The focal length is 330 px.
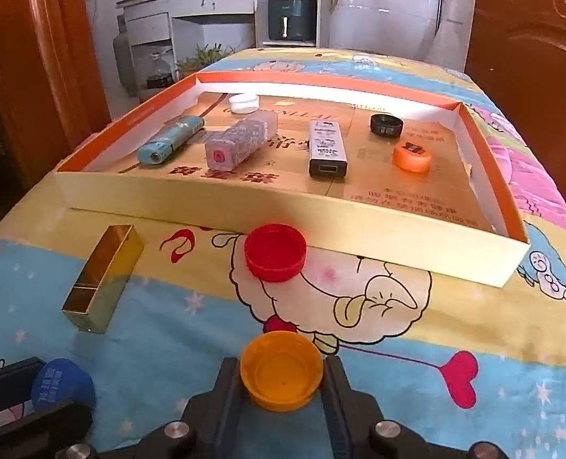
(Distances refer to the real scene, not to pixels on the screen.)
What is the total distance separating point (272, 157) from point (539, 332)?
8.31 inches

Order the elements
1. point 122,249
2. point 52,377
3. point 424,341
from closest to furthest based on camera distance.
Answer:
point 52,377 < point 424,341 < point 122,249

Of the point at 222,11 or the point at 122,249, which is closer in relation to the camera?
the point at 122,249

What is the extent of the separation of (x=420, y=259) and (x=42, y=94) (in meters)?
0.371

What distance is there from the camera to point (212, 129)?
0.292 m

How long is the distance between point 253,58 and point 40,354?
59.6 cm

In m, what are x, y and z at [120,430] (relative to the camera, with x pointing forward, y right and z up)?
(0.102, -0.066, -0.078)

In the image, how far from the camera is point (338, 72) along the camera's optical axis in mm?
462

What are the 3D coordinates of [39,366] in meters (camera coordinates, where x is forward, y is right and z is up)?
(0.109, -0.111, -0.056)

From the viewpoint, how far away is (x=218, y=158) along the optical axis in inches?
8.64

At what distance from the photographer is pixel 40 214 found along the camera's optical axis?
0.702ft

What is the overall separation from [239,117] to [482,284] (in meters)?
0.258

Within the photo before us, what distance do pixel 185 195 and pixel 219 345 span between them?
0.283 feet

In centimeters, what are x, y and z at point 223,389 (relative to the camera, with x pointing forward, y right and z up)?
(9.2, -1.9, -4.9)

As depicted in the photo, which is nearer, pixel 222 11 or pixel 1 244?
pixel 1 244

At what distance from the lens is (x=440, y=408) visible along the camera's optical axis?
4.23 inches

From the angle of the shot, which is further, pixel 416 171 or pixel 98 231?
pixel 416 171

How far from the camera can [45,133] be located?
275 millimetres

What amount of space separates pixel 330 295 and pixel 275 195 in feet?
0.179

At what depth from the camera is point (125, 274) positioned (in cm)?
15.8

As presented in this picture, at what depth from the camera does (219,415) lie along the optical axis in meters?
0.079

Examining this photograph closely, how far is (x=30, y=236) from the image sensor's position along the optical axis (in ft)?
0.638

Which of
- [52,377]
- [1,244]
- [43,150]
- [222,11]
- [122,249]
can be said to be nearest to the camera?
[52,377]
